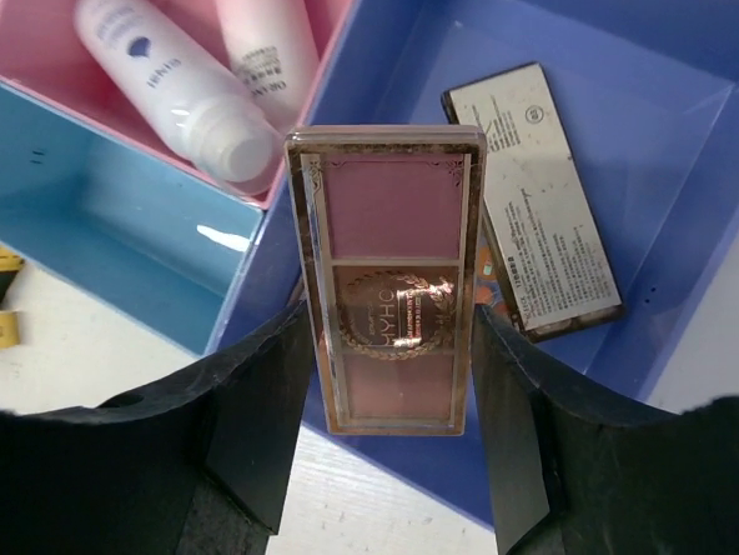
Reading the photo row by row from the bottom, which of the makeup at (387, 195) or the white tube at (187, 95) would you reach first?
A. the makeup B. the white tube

A

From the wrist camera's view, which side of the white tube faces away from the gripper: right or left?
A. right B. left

B

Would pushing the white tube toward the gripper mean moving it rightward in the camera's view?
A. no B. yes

B

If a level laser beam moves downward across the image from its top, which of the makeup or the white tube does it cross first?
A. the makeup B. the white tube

B

